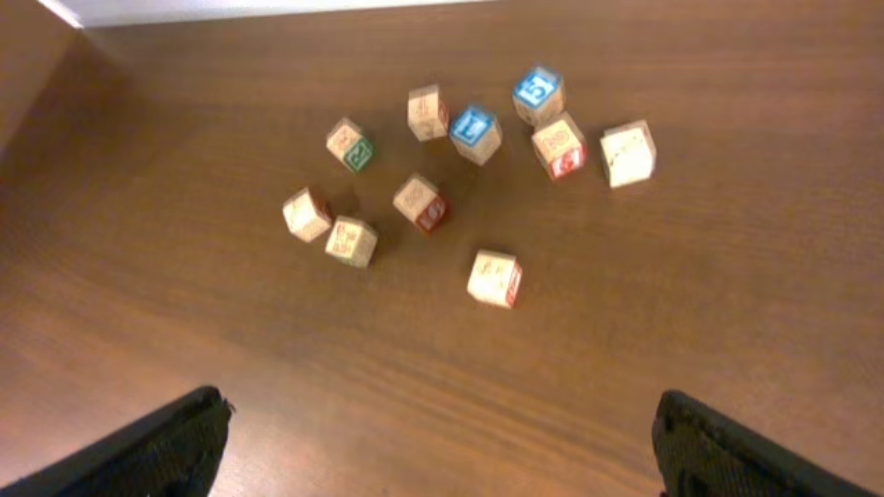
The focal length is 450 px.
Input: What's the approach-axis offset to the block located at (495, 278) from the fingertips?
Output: roughly 22.3 cm
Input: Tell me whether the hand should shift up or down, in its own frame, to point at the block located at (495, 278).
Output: down
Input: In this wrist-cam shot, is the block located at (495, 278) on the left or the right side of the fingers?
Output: right
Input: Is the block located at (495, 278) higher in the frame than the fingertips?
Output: yes
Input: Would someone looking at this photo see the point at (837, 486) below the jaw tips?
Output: yes
